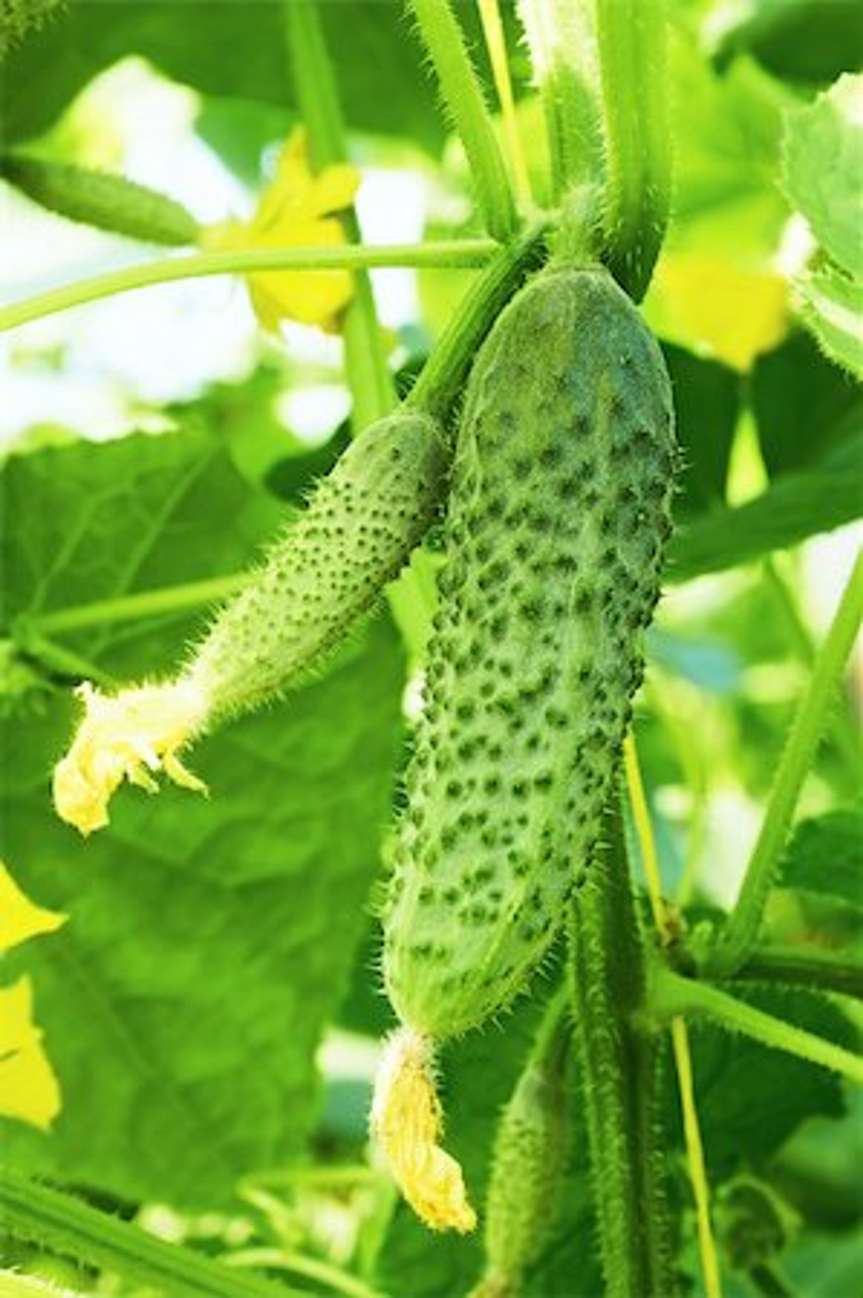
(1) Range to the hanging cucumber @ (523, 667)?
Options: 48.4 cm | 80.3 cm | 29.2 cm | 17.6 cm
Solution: 48.4 cm
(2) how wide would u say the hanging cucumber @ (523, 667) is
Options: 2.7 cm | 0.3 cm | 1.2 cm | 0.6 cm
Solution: 2.7 cm
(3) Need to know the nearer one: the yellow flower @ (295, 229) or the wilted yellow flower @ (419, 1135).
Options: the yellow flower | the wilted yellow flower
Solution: the wilted yellow flower
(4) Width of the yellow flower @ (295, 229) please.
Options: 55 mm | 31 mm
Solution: 31 mm
